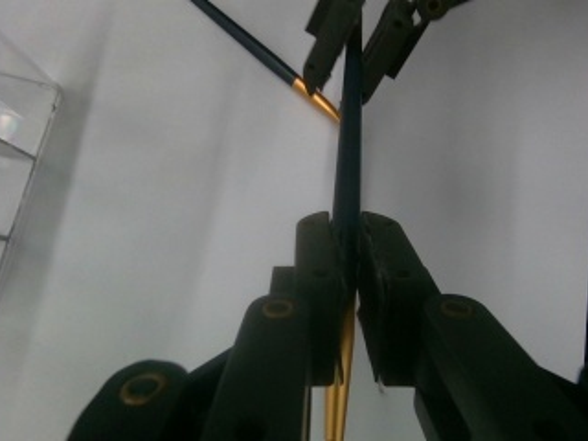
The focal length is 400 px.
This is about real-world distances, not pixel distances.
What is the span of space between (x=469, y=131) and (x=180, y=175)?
16.1 centimetres

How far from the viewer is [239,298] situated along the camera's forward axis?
20.1 cm

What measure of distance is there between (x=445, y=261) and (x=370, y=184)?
0.058 metres

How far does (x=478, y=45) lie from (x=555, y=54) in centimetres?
4.9

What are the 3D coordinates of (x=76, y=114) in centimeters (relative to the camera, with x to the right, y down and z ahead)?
(-11.4, -5.5, 21.1)

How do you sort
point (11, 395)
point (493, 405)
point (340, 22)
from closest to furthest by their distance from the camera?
point (493, 405)
point (340, 22)
point (11, 395)

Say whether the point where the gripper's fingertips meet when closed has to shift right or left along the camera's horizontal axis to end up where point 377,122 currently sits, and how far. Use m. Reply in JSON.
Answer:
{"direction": "right", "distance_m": 0.033}

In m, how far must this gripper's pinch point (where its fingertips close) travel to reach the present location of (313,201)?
0.100

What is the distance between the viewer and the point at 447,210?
0.704 ft

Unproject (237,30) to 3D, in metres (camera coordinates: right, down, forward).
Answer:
(-0.031, -0.105, 0.220)

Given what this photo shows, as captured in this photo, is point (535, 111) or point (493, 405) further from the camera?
point (535, 111)

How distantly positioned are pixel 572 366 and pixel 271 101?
215mm

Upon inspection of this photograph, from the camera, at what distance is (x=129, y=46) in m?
0.219

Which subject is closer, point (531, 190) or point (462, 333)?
point (462, 333)

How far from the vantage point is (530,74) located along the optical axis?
0.757 ft

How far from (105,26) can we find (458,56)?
200 millimetres

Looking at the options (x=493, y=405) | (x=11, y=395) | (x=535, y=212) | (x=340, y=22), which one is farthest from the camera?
(x=535, y=212)

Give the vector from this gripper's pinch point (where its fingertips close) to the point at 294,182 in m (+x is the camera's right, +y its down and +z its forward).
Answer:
(-0.013, -0.028, 0.099)

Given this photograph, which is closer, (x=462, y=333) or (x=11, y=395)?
(x=462, y=333)

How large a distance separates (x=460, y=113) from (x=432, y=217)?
0.064m

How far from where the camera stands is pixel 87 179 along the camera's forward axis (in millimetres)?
206

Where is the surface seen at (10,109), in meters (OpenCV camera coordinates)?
(-0.144, -0.056, 0.206)

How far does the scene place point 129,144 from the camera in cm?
21.1

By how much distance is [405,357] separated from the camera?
2.88 inches

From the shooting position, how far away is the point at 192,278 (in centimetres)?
20.1

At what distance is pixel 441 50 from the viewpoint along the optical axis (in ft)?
0.754

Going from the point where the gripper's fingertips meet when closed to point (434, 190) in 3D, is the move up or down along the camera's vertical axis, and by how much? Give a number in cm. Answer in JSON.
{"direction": "up", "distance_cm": 2.4}
